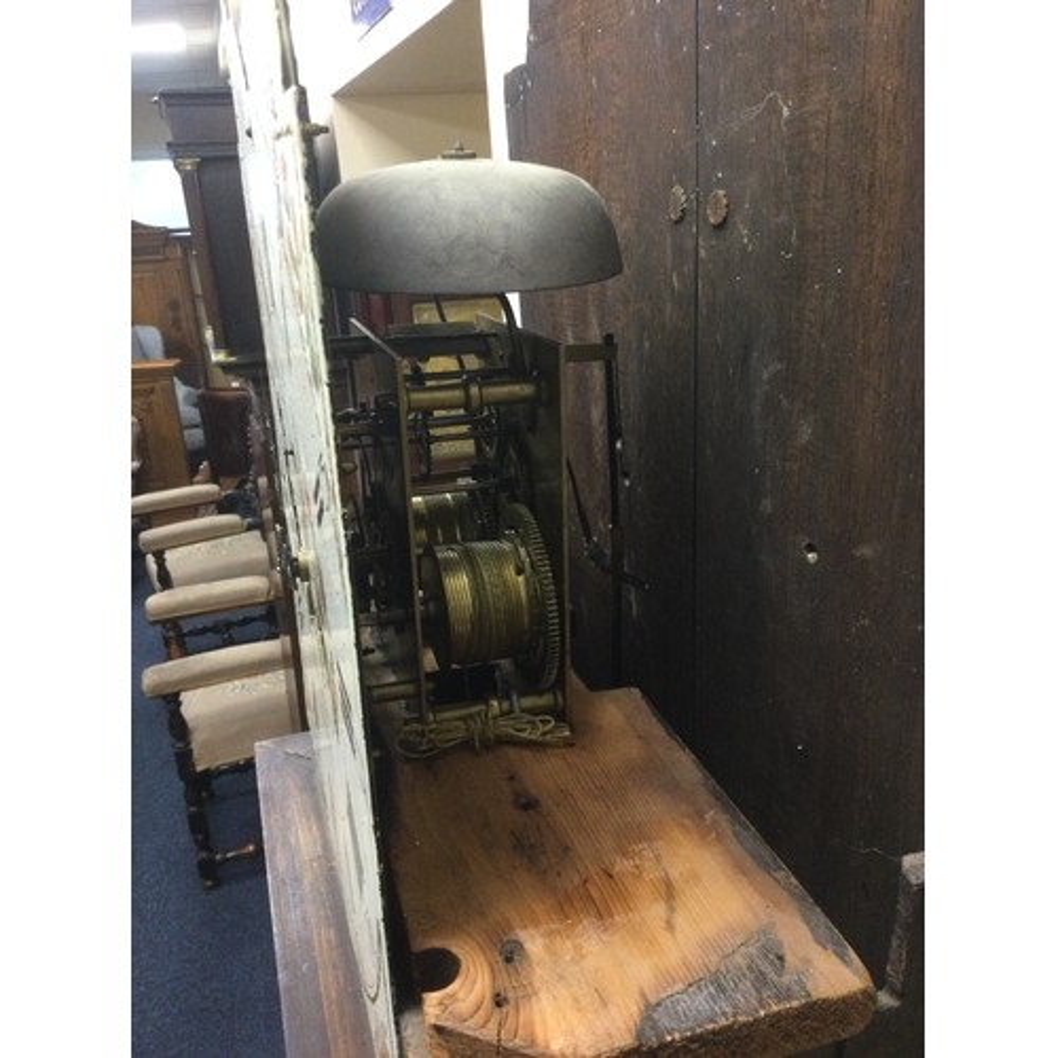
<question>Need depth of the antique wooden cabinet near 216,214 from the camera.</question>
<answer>3.56 m</answer>
